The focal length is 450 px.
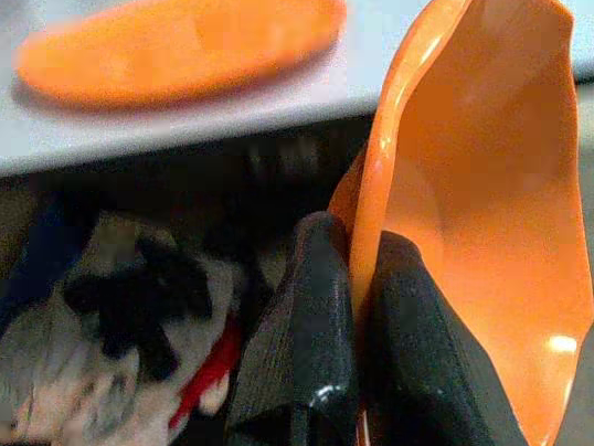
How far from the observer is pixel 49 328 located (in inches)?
27.12

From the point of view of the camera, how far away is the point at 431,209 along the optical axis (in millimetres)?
180

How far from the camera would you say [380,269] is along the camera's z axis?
2.90 inches

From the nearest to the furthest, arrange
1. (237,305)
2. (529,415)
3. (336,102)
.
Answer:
(529,415)
(336,102)
(237,305)

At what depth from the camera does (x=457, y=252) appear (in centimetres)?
18.7

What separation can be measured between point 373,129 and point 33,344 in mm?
740

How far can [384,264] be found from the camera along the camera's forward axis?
7.4cm

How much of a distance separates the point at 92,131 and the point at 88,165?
17 millimetres

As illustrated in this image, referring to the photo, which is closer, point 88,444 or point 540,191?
point 540,191

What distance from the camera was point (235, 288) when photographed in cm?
76.9

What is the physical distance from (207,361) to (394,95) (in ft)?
2.202

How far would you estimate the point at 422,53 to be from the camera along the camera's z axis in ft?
0.266

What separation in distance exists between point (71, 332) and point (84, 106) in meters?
0.538

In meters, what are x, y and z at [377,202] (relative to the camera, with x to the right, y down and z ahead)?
(0.013, -0.003, 0.074)

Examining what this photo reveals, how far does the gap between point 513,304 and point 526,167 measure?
5.9 centimetres

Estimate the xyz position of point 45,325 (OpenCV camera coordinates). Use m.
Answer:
(-0.379, 0.154, 0.694)

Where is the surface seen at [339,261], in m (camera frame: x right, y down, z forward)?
(0.007, 0.006, 0.073)

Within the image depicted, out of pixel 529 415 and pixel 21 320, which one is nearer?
pixel 529 415

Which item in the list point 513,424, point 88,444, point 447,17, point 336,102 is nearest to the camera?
point 513,424

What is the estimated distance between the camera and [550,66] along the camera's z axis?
0.498 ft

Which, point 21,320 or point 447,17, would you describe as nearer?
point 447,17

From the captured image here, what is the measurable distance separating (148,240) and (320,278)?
78.6cm

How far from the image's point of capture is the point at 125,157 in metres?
0.222
